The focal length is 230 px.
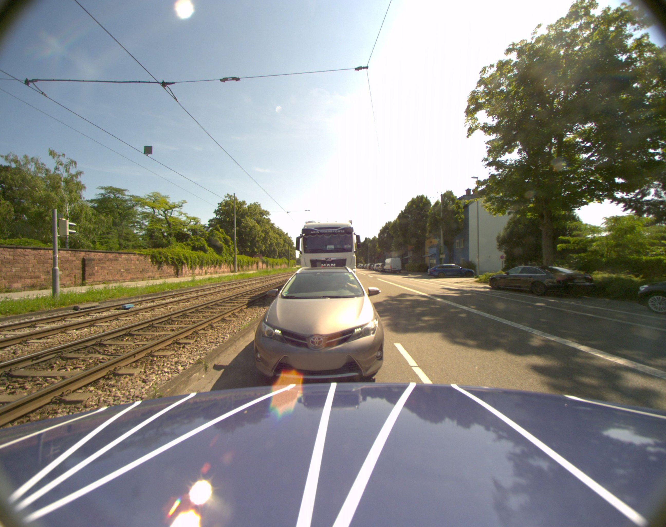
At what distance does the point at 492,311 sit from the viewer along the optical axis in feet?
25.3

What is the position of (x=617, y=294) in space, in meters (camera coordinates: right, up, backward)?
(12.19, -1.23, -10.07)

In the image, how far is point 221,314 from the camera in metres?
8.06

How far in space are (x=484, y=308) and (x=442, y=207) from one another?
26190mm

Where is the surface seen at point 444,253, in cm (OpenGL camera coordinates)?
(1658, 185, -3521)

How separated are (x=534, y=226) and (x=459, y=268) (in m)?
7.58

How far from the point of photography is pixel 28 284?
36.3ft

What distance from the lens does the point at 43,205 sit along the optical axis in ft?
83.2

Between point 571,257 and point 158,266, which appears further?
point 158,266

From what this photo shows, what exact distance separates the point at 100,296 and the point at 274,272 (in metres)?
26.2

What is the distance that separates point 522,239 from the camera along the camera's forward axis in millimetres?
19316

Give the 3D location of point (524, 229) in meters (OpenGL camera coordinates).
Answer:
(15.54, 2.96, -19.08)

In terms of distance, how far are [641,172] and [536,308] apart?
10117 mm

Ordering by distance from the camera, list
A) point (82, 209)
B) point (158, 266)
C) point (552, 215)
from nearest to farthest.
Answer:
1. point (552, 215)
2. point (158, 266)
3. point (82, 209)

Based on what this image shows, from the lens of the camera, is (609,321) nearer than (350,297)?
No

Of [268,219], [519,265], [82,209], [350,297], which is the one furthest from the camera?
[268,219]

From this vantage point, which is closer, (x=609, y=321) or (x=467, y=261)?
(x=609, y=321)

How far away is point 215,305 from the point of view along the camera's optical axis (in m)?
9.31

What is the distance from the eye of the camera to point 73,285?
1289cm

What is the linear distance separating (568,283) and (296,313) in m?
12.6

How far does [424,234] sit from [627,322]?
34084mm

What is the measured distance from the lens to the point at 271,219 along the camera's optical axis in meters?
64.8

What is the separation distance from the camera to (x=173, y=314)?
26.2 feet
